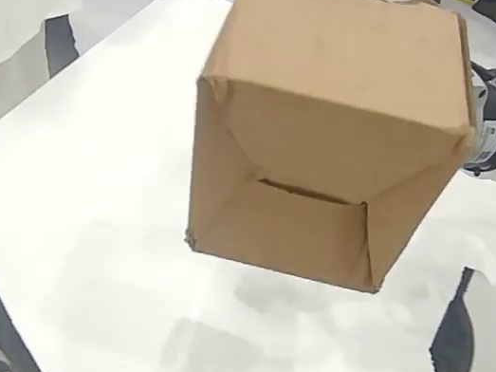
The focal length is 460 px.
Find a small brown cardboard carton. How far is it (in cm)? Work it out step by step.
Pixel: (333, 105)
Edges: (197, 104), (462, 163)
Apparent size = sqrt((462 - 197)**2 + (163 - 104)**2) = 271 px
True size ~ 7.6 cm
Depth = focal length * true size / apparent size = 460 * 7.6 / 271 = 12.9 cm
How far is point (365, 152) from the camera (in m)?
0.129
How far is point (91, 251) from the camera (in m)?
0.397
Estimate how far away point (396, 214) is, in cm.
14.7
